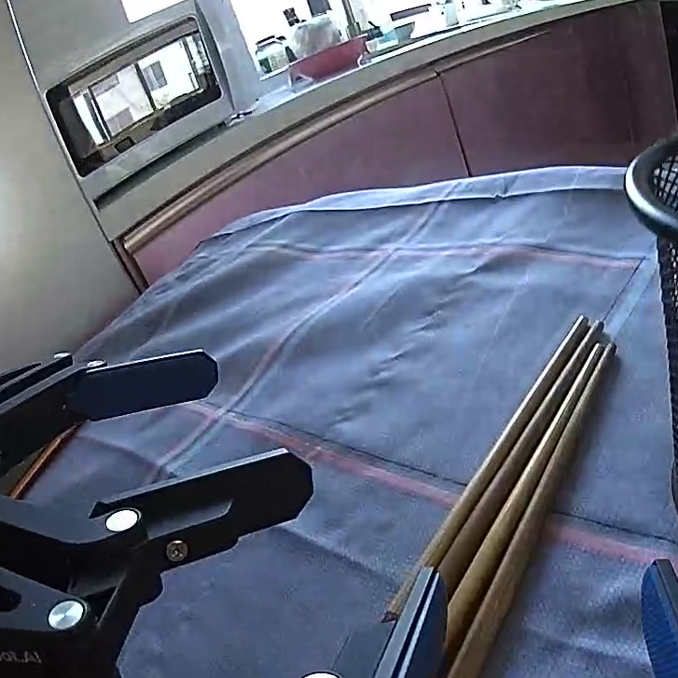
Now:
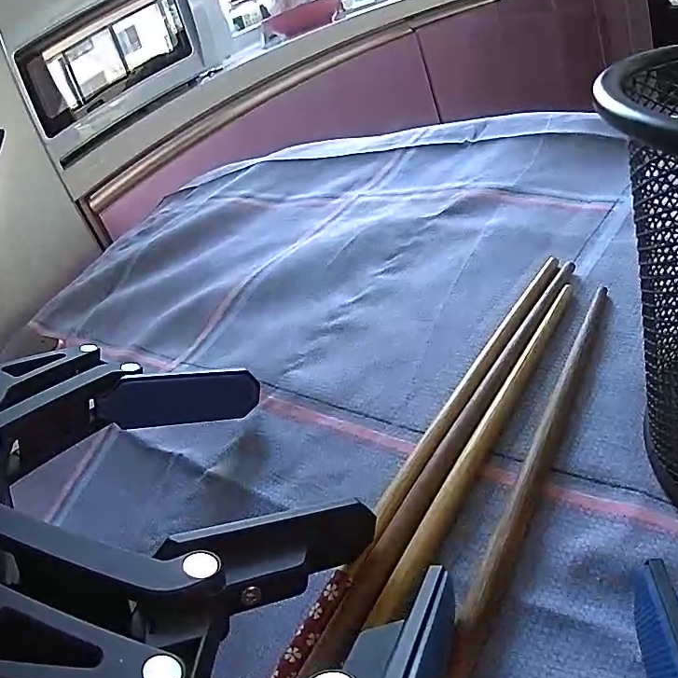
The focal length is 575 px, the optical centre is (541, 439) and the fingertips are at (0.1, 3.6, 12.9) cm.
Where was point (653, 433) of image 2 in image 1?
out of view
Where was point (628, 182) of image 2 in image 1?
[653, 248]
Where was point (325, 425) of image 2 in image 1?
[373, 477]
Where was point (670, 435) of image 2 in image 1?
out of view
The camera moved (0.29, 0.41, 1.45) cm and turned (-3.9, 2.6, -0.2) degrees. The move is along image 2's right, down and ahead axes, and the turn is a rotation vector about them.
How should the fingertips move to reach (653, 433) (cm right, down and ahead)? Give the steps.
In image 1: out of view, so can't triangulate
Depth by eye ~ 14.5 cm
Right of the camera = (x - centre x) * depth / focal length = (653 - 541) * 14.5 / 575 = 2.8 cm
Down from the camera = (y - centre y) * depth / focal length = (433 - 439) * 14.5 / 575 = -0.2 cm
Offset = (right, down, depth) - fingertips = (2.8, -0.2, 14.5) - (0.1, 3.6, 12.9) = (2.7, -3.8, 1.6) cm
Between the fingers? no
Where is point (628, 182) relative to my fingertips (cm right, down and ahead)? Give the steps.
In image 1: (653, 248)
Lens distortion: too large to triangulate
Depth by eye ~ 25.7 cm
Right of the camera ~ 4.2 cm
Down from the camera ~ -12.5 cm
Offset = (right, down, depth) - fingertips = (4.2, -12.5, 25.7) - (0.1, 3.6, 12.9) = (4.1, -16.1, 12.8) cm
Between the fingers? no
